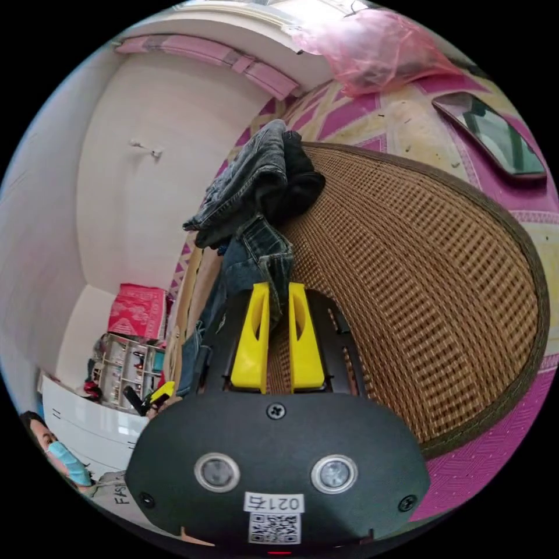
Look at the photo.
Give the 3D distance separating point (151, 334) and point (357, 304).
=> 297.7 cm
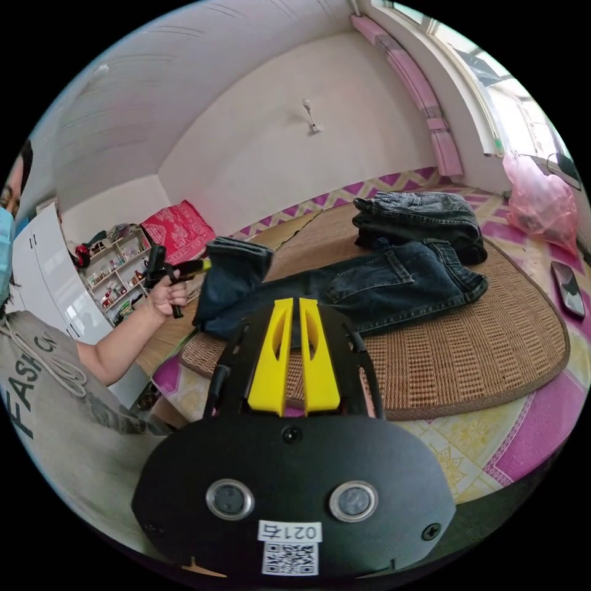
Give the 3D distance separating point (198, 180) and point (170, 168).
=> 77.1 cm
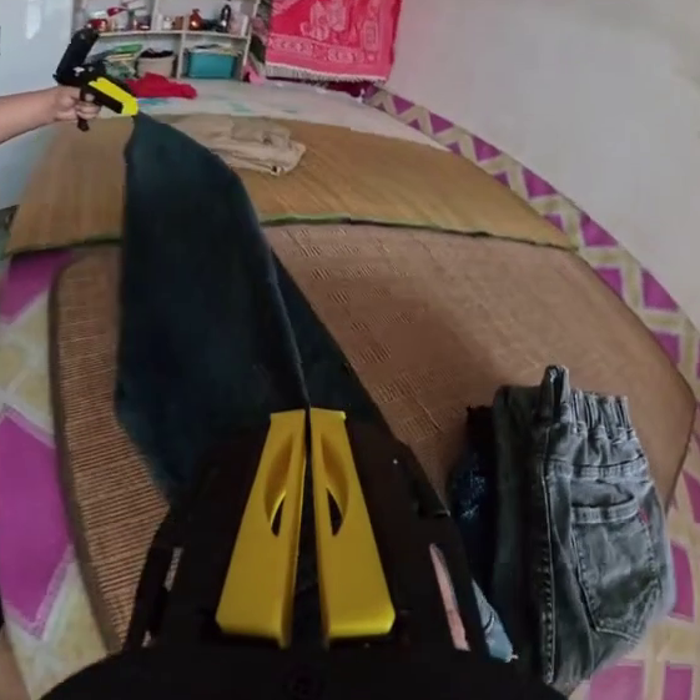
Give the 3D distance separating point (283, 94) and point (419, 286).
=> 193.6 cm
